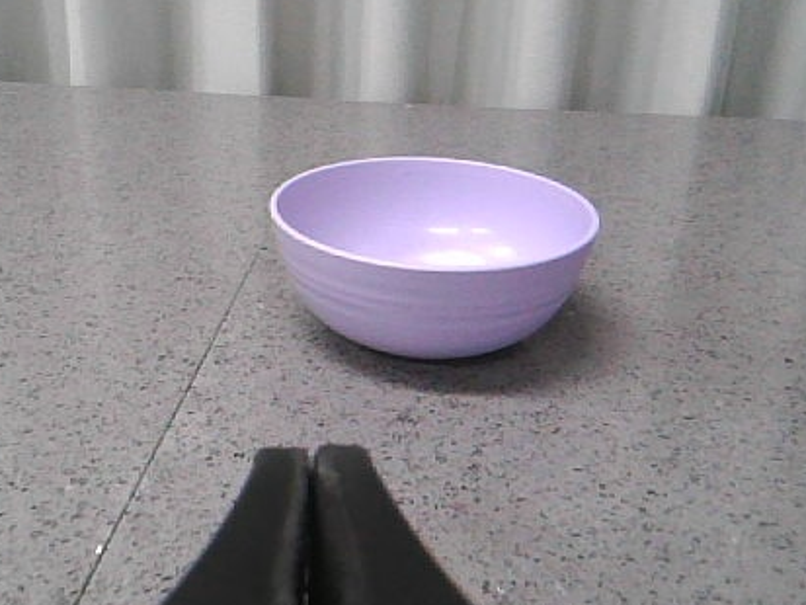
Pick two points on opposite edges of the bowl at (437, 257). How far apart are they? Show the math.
Real size ≈ 11.6 cm
Edge pixels: (282, 257), (586, 257)
Apparent size = 586 − 282 = 304 px
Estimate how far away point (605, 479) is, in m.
0.33
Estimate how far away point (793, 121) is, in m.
0.76
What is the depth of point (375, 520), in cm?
9.6
